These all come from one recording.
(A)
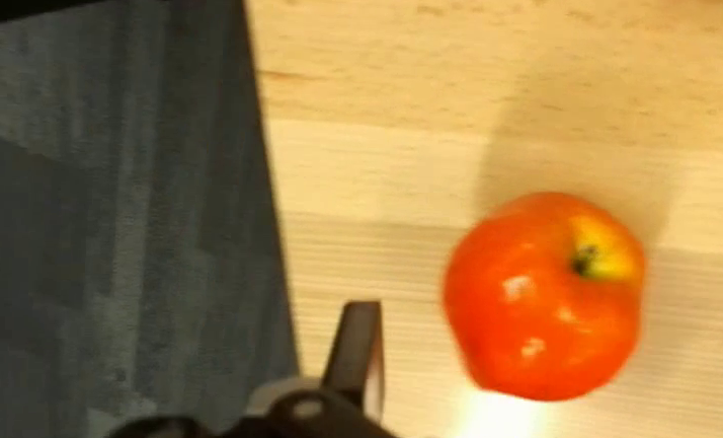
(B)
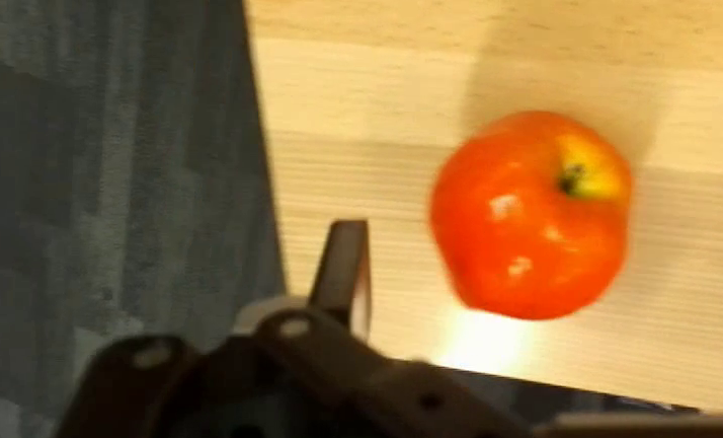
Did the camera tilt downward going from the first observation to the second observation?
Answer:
yes
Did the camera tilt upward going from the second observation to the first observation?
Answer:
yes
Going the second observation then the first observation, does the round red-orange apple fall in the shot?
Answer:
yes
